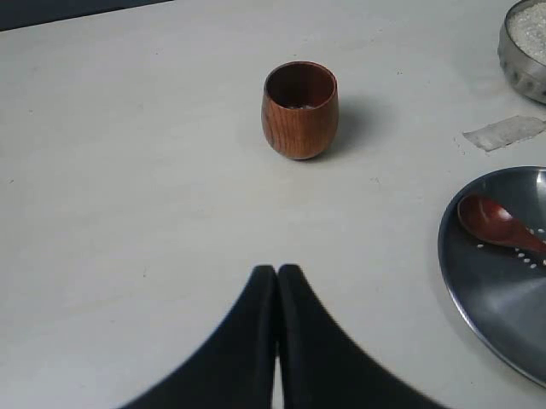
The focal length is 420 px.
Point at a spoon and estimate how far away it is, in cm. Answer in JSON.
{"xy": [482, 216], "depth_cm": 36.5}
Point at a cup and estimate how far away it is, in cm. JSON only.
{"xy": [300, 110], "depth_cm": 35.8}
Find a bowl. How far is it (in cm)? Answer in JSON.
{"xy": [524, 72], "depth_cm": 43.8}
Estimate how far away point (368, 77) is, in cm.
49.5
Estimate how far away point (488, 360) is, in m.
0.319
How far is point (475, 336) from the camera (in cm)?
32.8
